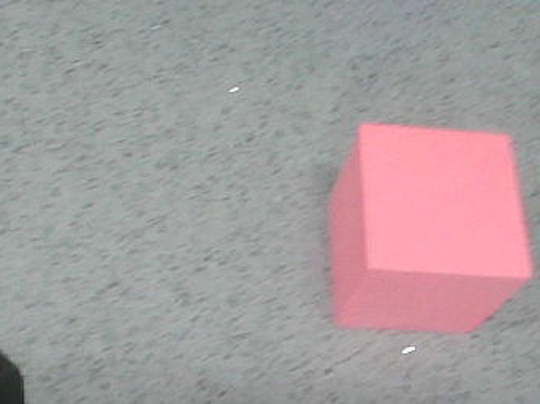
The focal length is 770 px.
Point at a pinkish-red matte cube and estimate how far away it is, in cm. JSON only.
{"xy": [429, 238], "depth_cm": 27.5}
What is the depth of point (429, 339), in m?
0.323
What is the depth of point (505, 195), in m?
0.288
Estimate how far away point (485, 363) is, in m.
0.322
